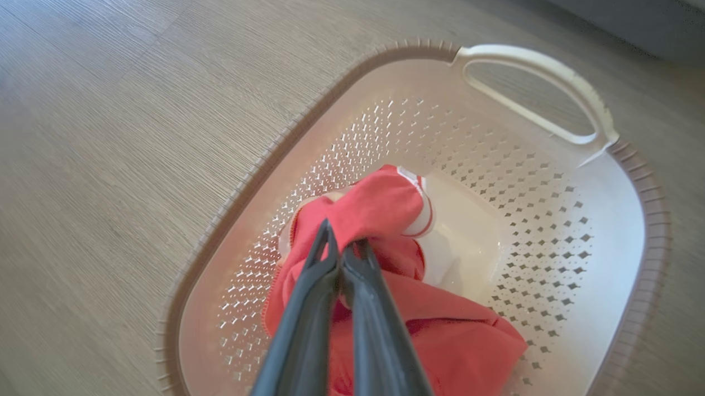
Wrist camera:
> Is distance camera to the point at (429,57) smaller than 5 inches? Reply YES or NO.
NO
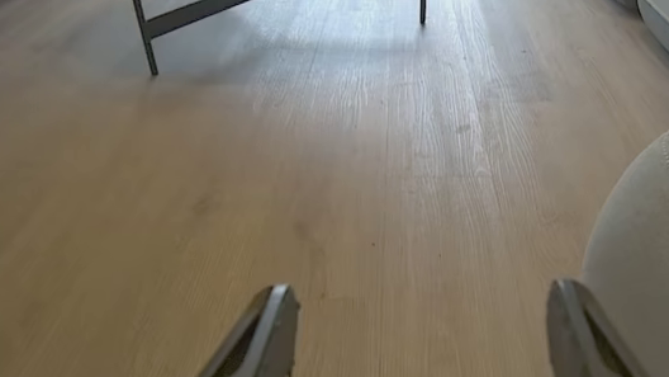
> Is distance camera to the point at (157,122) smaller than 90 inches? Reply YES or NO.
YES
